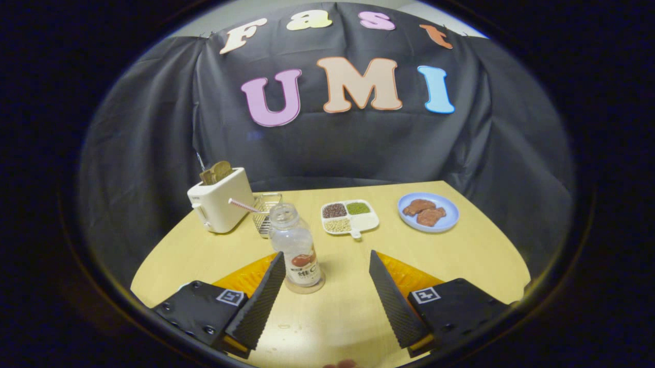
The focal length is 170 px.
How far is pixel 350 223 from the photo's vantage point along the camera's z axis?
43.1 centimetres

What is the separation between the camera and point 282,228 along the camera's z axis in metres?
0.204

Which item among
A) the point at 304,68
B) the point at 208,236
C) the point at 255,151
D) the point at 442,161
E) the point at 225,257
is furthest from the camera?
the point at 255,151

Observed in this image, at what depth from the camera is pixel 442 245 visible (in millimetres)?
311

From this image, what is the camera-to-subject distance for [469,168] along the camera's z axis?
0.631 metres

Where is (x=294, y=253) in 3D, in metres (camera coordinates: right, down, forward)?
(-0.045, 0.107, 0.208)

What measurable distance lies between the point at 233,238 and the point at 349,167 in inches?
22.92

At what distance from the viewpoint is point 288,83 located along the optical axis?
1.973ft

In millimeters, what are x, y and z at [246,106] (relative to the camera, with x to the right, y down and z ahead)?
(-390, -435, 668)

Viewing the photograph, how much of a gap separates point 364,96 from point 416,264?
69.8 cm

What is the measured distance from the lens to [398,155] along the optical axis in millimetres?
706

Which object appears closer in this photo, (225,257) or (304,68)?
(225,257)

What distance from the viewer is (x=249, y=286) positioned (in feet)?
0.253

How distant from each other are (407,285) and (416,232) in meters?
0.354

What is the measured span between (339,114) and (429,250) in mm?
647

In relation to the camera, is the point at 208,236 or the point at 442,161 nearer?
the point at 208,236

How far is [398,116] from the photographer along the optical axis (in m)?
0.632

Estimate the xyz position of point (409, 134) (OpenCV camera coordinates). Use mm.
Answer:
(360, -258, 659)

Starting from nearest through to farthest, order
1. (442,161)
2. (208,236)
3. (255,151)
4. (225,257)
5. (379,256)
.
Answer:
(379,256) < (225,257) < (208,236) < (442,161) < (255,151)

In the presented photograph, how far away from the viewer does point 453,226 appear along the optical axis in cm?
36.3

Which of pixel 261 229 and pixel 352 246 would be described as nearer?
pixel 352 246

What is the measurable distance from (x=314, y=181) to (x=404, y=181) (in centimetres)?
43.5

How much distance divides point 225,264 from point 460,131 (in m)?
1.063
